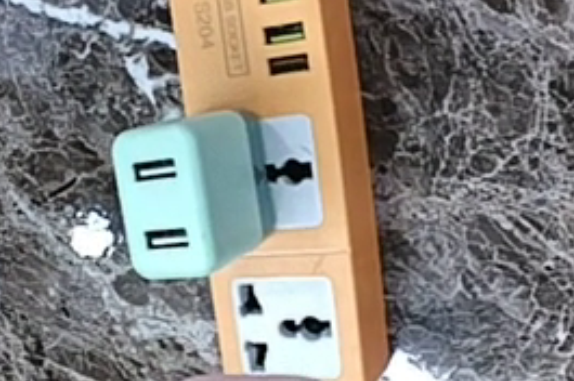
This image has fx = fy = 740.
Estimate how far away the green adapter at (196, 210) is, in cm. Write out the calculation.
Actual span: about 3.9 cm
Edges: (180, 120), (209, 274)
Apparent span = sqrt((209 - 180)^2 + (274 - 120)^2) = 157 px
Distance = focal length * actual span / apparent span = 740 * 3.9 / 157 = 18.4 cm
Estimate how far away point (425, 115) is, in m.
0.23
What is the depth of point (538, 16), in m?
0.21
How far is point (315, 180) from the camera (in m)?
0.22
